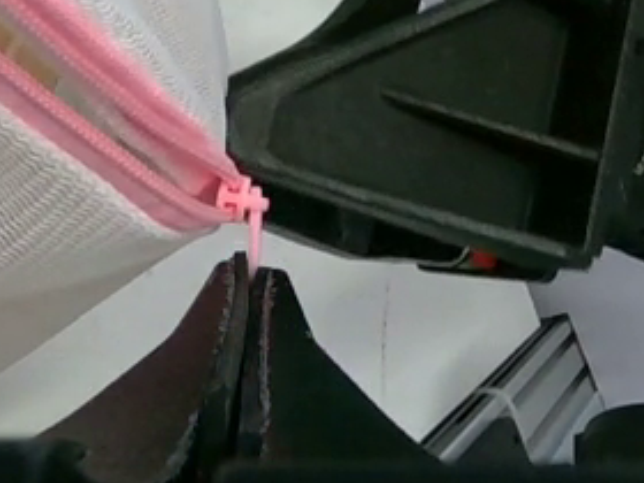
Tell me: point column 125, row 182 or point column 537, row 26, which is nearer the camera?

point column 125, row 182

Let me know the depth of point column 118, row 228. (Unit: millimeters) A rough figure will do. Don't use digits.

one hundred twenty-eight millimetres

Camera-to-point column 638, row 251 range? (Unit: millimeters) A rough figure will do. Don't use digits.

two hundred sixty-three millimetres

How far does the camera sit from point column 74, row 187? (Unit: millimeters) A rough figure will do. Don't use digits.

one hundred twenty millimetres

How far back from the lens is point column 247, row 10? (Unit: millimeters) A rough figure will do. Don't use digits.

four hundred eighty-eight millimetres

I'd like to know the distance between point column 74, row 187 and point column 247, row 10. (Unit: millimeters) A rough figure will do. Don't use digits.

three hundred eighty-eight millimetres

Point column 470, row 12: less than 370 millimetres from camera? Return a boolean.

true

